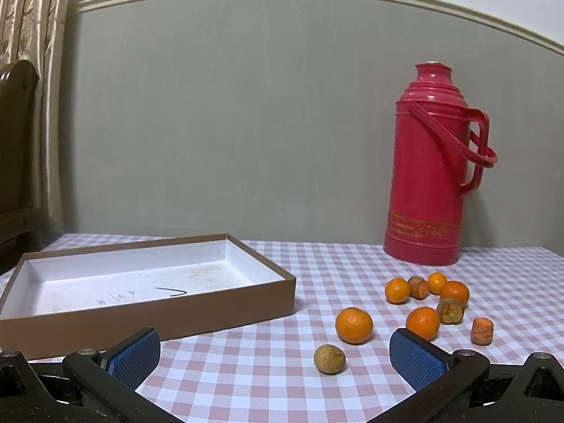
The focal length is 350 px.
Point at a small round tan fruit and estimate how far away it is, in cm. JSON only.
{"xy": [329, 359], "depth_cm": 28.9}
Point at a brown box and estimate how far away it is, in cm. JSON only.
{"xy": [64, 302], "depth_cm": 37.9}
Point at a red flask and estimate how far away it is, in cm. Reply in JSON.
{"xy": [433, 116], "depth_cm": 51.9}
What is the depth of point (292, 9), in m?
0.607
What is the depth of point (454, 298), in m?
0.385
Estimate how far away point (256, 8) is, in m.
0.607
